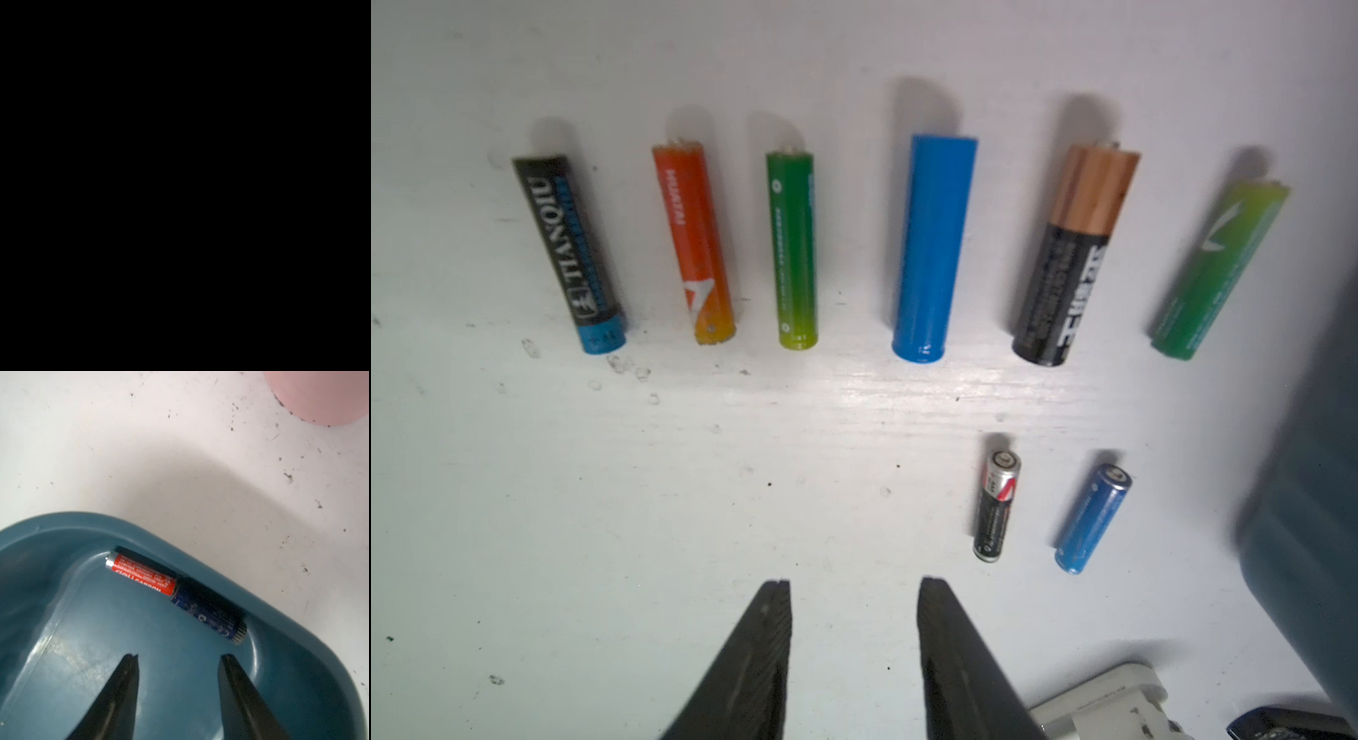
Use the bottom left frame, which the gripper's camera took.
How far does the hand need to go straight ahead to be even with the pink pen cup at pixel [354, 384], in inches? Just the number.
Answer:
2.5
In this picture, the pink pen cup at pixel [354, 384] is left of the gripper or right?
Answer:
right
